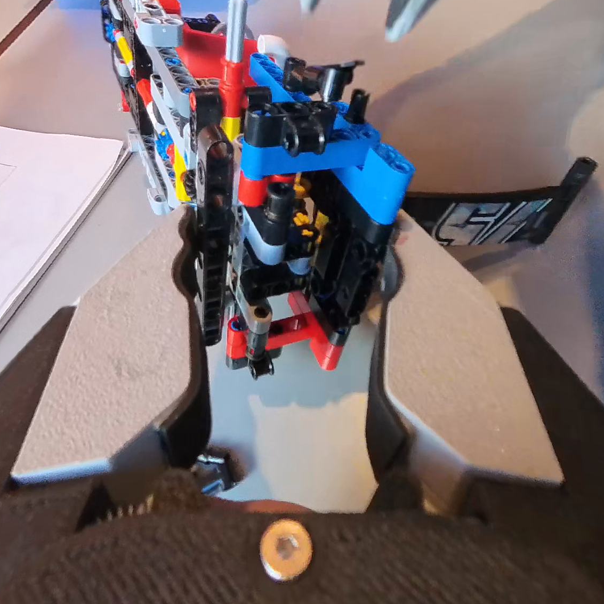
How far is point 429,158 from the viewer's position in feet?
0.733

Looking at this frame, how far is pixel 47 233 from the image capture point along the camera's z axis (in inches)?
9.84

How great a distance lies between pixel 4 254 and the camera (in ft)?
0.812

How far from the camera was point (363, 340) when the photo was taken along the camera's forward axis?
0.608ft

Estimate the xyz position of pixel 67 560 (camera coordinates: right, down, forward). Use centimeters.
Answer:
(-2.7, 2.8, 5.2)

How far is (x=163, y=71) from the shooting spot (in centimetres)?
13.0

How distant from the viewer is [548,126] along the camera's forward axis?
21.7 centimetres

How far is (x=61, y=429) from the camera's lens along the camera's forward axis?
0.069 m

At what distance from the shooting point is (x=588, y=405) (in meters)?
0.075

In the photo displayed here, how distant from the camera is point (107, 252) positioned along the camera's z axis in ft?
0.778

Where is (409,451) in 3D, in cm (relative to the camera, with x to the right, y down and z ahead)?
(1.7, 2.3, 7.3)
